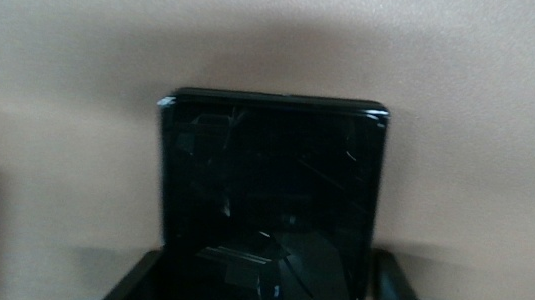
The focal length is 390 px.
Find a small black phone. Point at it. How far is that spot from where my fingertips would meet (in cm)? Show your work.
Where the fingertips would meet: at (270, 262), depth ≈ 16.4 cm
Small black phone: at (270, 176), depth ≈ 12.2 cm
Forward = object depth - fingertip depth = 12.2 - 16.4 = -4.2 cm
Right of the fingertips ≈ 0.3 cm
Down from the fingertips ≈ -4.3 cm
Total distance = sqrt(forward^2 + right^2 + down^2) = sqrt((-4.2)^2 + 0.3^2 + (-4.3)^2) = 6.0 cm
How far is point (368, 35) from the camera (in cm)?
11.9
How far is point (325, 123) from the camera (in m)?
0.117
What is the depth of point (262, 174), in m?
0.122
